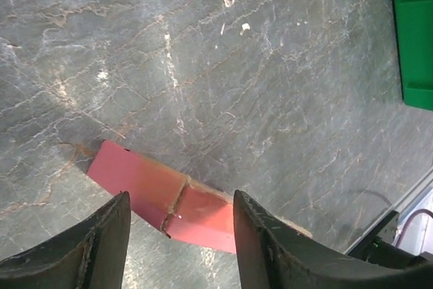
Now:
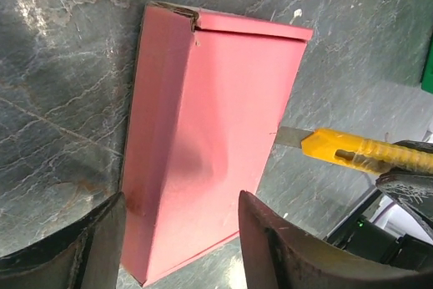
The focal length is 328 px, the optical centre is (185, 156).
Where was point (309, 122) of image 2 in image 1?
[283, 123]
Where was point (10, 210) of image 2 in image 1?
[25, 159]
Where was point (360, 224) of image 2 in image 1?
[376, 245]
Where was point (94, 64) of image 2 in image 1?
[84, 54]
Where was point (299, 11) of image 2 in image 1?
[247, 25]
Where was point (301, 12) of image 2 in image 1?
[249, 26]
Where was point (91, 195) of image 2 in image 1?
[86, 159]
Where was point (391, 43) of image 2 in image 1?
[352, 57]
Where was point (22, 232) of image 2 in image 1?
[34, 181]
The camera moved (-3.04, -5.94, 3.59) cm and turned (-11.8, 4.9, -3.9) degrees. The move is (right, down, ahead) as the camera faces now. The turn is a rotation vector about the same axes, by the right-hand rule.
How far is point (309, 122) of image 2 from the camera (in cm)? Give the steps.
Same point in image 1: (283, 123)
Lens distortion: small
Corrected for the turn = (283, 123) rotated by (11.8, -4.9, 3.9) degrees = (261, 60)
Shift in y = 60 − 122 = -62 px
Pixels from centre = 60 − 156 = -96 px
Depth = (focal length × move down − pixels from centre × move ahead) / shift = (328 × (-5.94) − (-96) × 3.59) / (-62) = (-1948.32 − (-344.64)) / (-62) = -1603.68 / (-62) = 25.9 cm
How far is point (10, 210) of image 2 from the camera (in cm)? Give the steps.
Same point in image 1: (25, 159)
Lens distortion: small
Corrected for the turn = (25, 159) rotated by (11.8, -4.9, 3.9) degrees = (-13, 76)
Shift in y = 76 − 210 = -134 px
Pixels from centre = 76 − 156 = -80 px
Depth = (focal length × move down − pixels from centre × move ahead) / shift = (328 × (-5.94) − (-80) × 3.59) / (-134) = (-1948.32 − (-287.2)) / (-134) = -1661.12 / (-134) = 12.4 cm
